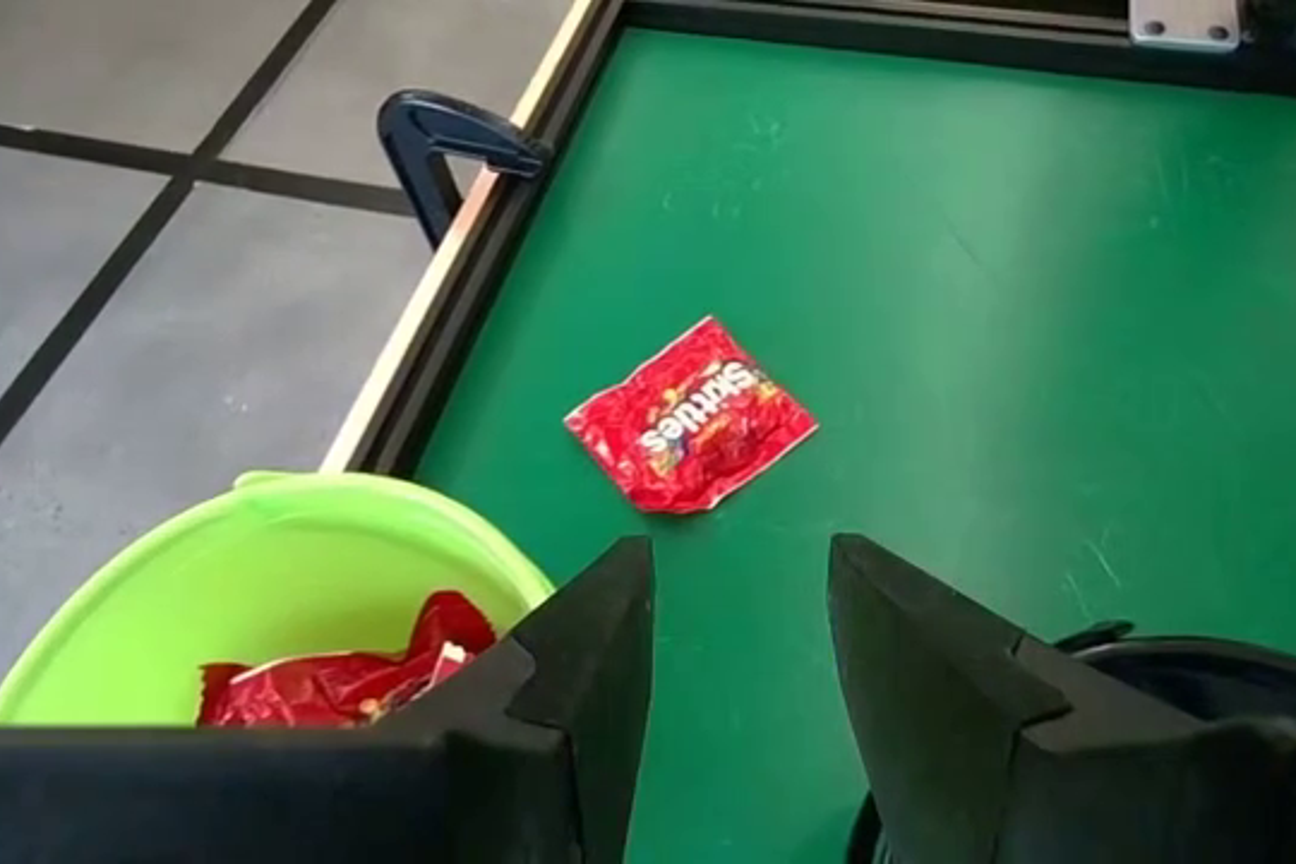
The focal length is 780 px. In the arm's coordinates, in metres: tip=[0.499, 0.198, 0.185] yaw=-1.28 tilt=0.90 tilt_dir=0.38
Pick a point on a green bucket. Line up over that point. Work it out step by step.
Green bucket: pixel (267, 574)
Where the gripper would land: (776, 771)
Offset right in the picture ≈ -0.144 m
Offset up in the picture ≈ 0.043 m
Picture right, in the arm's axes = (cos(yaw), sin(yaw)) = (cos(-1.28), sin(-1.28)) = (0.287, -0.958)
Picture up, in the arm's axes = (-sin(yaw), cos(yaw)) = (0.958, 0.287)
Move = offset right × picture right + offset up × picture up = -0.144 × (0.287, -0.958) + 0.043 × (0.958, 0.287) = (0.000, 0.150) m
Target = tip + move = (0.499, 0.198) + (0.000, 0.150) = (0.499, 0.348) m
Distance to move = √(0.000² + 0.150²) = 0.150 m
Lined up already (within 0.02 m)? 0.150 ≥ 0.02, so no
